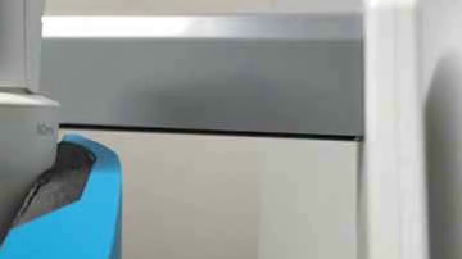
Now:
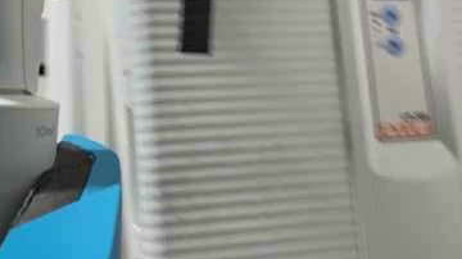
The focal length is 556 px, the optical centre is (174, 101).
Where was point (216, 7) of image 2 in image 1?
out of view
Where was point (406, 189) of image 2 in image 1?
out of view
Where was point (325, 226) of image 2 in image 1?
out of view
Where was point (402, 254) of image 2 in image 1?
out of view
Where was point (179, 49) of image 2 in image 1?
out of view
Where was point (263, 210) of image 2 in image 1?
out of view
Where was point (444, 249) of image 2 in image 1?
out of view
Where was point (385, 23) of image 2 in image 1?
out of view
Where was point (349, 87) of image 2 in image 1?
out of view
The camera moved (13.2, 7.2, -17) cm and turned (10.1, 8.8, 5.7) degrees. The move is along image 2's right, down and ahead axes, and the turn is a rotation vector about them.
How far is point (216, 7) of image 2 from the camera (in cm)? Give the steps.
In image 1: out of view, so can't triangulate
Depth ≈ 33.5 cm
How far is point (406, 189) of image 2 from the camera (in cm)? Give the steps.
In image 1: out of view, so can't triangulate
Depth ≈ 34.5 cm
